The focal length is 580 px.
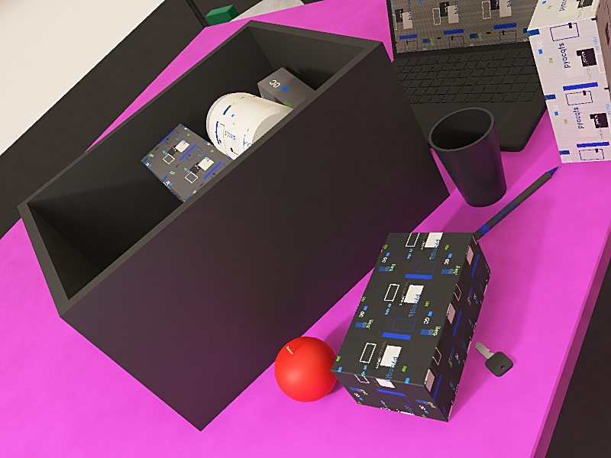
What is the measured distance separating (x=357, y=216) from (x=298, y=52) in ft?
0.768

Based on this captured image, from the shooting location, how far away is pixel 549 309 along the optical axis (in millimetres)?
546

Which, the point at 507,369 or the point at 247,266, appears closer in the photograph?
the point at 507,369

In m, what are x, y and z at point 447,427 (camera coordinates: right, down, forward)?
(0.125, 0.175, 0.513)

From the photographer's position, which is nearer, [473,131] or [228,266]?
[228,266]

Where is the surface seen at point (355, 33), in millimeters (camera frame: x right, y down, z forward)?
(99, -389, 1161)

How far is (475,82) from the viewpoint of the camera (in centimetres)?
83.0

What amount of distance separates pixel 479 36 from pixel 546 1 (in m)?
0.300

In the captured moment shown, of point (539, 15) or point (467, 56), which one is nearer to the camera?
point (539, 15)

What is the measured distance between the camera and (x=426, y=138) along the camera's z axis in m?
0.794

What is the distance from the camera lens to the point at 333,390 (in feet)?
1.960

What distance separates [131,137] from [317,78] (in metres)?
0.258

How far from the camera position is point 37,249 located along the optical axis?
630 millimetres

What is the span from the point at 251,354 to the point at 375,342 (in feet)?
0.550

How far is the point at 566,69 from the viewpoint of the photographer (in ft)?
1.882

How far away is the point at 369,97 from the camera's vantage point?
1.965 ft

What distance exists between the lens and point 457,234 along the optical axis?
1.886 ft
